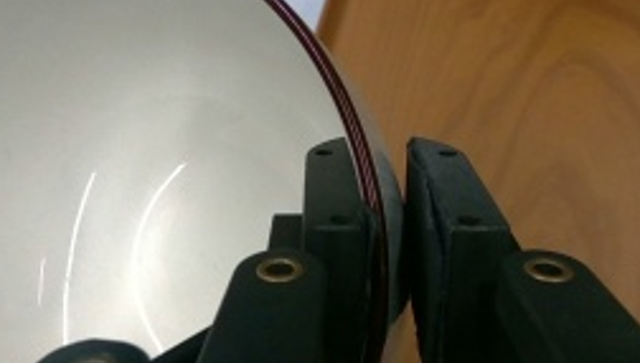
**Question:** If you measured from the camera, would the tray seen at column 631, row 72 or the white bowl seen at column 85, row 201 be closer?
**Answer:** white bowl

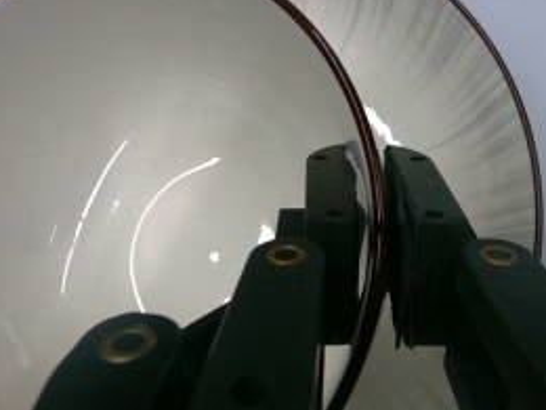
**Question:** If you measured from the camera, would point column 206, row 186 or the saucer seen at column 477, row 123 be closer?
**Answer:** saucer seen at column 477, row 123

